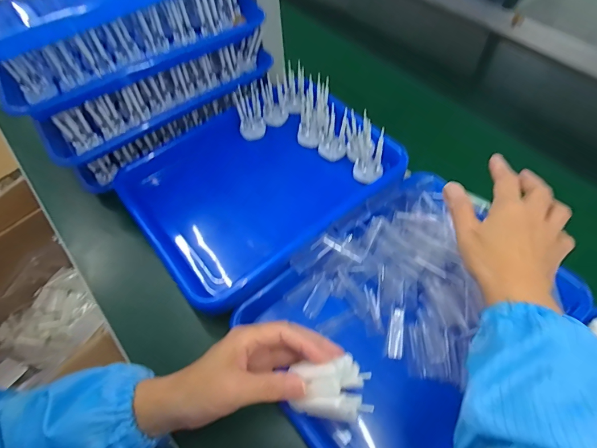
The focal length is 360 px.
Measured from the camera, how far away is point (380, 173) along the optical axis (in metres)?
0.470

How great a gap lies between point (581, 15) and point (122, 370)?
131.8 cm

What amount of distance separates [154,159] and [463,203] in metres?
0.397

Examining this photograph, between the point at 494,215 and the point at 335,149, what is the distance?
0.234 metres

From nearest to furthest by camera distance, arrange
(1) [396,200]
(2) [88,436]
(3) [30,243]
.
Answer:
(2) [88,436]
(1) [396,200]
(3) [30,243]

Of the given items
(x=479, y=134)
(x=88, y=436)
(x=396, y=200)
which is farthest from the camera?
(x=479, y=134)

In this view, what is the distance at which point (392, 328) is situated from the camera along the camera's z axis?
0.397 m

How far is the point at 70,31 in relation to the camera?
373 mm

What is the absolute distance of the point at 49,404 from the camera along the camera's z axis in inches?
11.56

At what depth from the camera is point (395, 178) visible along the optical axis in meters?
0.465

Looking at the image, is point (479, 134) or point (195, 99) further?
point (479, 134)

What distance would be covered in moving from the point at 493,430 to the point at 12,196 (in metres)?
0.919

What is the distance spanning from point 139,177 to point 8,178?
0.579 m

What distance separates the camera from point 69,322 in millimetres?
853

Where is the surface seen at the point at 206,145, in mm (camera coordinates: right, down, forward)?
(-134, -114, 521)

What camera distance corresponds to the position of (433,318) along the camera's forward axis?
1.277 feet

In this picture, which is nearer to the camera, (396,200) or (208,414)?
(208,414)

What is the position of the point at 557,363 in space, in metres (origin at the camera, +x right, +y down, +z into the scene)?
(0.157, 0.084, 0.216)

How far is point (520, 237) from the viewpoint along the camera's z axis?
0.292 m

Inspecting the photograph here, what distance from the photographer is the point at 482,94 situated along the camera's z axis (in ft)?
4.367

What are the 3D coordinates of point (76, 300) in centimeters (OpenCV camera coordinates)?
(-53.7, 18.5, 86.3)

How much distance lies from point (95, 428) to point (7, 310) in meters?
0.748

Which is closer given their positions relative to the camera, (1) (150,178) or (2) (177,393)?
(2) (177,393)
